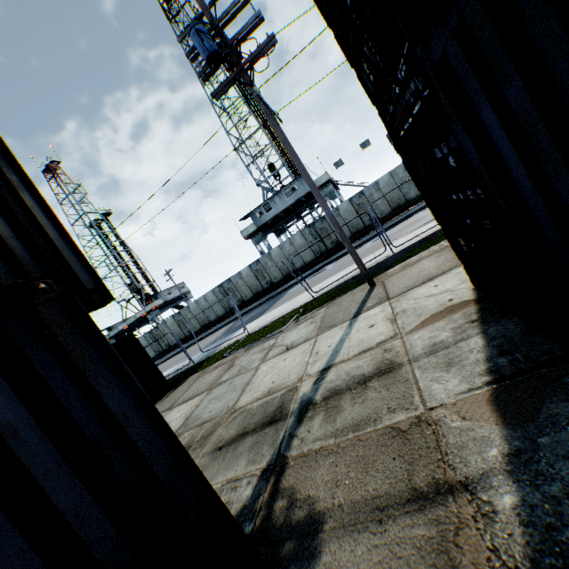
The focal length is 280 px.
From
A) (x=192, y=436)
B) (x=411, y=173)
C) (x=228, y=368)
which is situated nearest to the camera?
(x=411, y=173)

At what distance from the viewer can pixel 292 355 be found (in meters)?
7.27

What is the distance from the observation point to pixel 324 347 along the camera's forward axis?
6520mm

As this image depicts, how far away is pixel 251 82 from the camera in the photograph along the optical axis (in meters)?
8.08

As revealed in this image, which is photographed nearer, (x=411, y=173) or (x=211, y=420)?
(x=411, y=173)

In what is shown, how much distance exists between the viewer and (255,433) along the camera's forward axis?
4770mm

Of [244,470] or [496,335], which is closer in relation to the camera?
[496,335]

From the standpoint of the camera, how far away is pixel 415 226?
50.5 ft

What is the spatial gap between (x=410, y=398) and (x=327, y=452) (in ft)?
3.84

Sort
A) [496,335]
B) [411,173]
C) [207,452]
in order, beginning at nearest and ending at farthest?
[496,335] < [411,173] < [207,452]

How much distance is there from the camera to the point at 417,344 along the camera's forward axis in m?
4.37

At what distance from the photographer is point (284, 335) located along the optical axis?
31.5 ft

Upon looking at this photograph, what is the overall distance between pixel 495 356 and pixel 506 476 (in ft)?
4.91

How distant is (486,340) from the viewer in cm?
355

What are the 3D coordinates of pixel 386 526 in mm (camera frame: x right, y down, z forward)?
(805, 1916, 2250)

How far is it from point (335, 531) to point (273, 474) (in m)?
1.30

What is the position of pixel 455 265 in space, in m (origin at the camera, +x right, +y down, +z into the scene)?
(3.84, -0.43, 6.39)

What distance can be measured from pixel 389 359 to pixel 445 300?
168 cm

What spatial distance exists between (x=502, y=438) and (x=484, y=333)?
1670 millimetres

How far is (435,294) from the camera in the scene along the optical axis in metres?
5.61

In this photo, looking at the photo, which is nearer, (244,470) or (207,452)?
(244,470)

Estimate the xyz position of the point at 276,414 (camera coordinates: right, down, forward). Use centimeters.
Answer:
(-15, 226, 495)

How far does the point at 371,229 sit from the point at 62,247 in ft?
75.5
